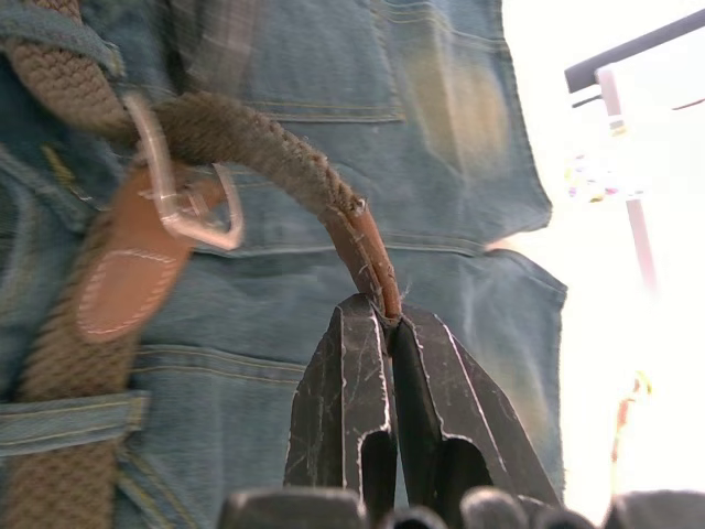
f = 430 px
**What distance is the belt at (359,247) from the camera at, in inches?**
3.6 inches

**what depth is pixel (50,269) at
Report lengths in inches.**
5.7 inches

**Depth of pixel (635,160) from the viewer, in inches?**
18.3 inches

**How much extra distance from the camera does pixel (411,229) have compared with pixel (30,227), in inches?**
5.6 inches

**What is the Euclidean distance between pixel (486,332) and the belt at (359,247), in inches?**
10.9 inches

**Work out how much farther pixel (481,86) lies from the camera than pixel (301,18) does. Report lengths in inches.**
5.5 inches

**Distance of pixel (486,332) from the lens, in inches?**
13.5 inches

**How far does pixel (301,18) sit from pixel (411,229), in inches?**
5.6 inches

